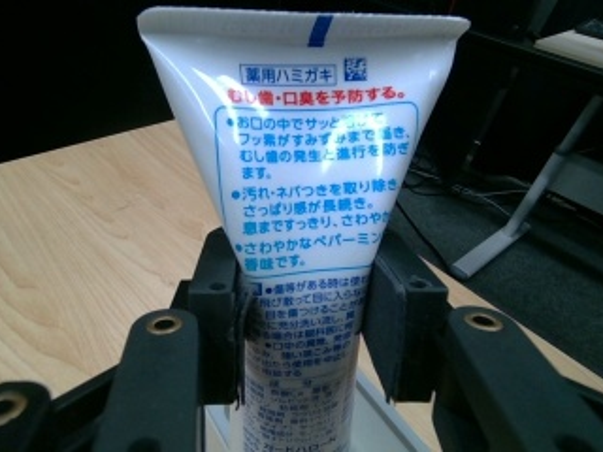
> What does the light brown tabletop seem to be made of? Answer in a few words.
Wood or wood-look laminate
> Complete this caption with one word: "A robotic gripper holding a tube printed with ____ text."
Japanese
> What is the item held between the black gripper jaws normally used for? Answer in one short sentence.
It is normally used for cleaning teeth.
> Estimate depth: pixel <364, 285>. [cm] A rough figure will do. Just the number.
9
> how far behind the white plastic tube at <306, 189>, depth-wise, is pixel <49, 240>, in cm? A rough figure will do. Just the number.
31
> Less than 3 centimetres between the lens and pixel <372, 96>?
No.
